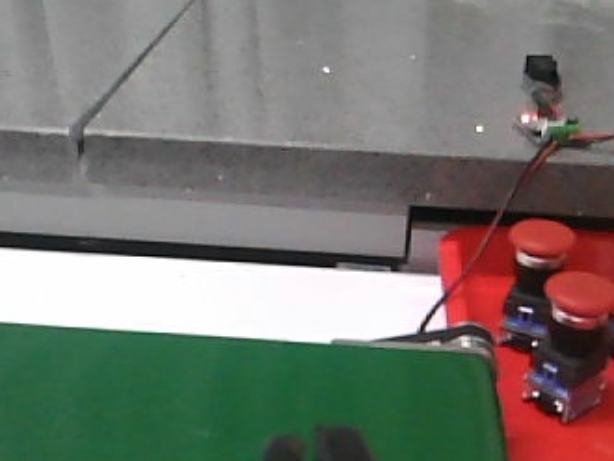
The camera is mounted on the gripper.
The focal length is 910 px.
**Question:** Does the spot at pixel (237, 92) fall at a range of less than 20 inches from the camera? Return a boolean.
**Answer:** False

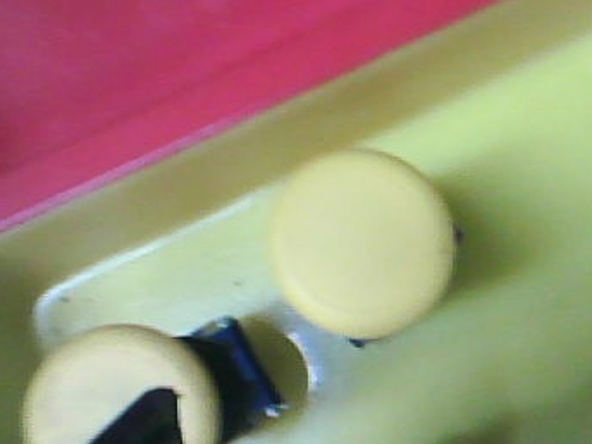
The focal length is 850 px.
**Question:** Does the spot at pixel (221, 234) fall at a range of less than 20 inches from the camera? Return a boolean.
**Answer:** True

